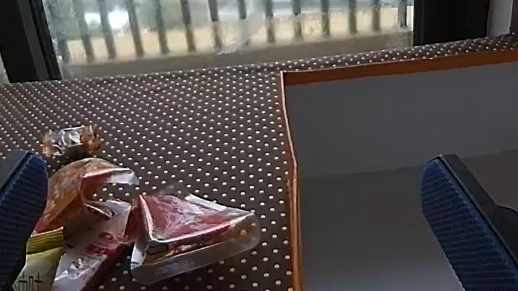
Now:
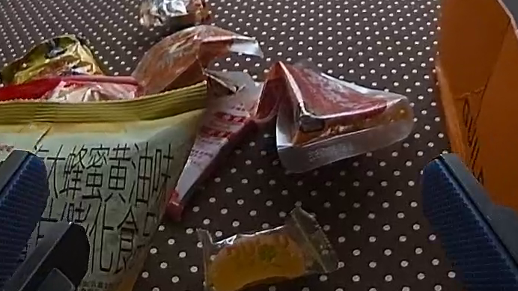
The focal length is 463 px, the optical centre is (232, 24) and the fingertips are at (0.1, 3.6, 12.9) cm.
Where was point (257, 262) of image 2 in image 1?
out of view
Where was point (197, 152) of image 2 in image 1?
[82, 267]
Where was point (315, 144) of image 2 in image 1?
[160, 262]
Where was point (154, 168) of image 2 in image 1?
[28, 289]
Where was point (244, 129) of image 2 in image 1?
[120, 247]
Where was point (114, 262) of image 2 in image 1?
out of view
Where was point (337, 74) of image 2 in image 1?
[202, 193]
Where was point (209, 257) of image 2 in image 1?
out of view
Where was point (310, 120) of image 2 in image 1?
[155, 245]
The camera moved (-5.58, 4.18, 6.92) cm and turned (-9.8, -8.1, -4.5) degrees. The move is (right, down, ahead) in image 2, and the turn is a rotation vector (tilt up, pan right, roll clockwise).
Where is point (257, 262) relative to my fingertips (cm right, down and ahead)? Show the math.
In image 1: out of view, so can't triangulate
Depth ≈ 19.1 cm
Right of the camera ≈ 1.1 cm
Down from the camera ≈ 10.8 cm
From the fingertips = (right, down, depth) - fingertips = (1.1, 10.8, 19.1) - (0.1, 3.6, 12.9) = (1.0, 7.2, 6.2) cm
Between the fingers? no
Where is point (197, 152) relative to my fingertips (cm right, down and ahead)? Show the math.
In image 1: (82, 267)
Lens distortion: too large to triangulate
Depth ≈ 26.0 cm
Right of the camera ≈ -2.1 cm
Down from the camera ≈ 7.4 cm
From the fingertips = (right, down, depth) - fingertips = (-2.1, 7.4, 26.0) - (0.1, 3.6, 12.9) = (-2.2, 3.8, 13.1) cm
Between the fingers? no
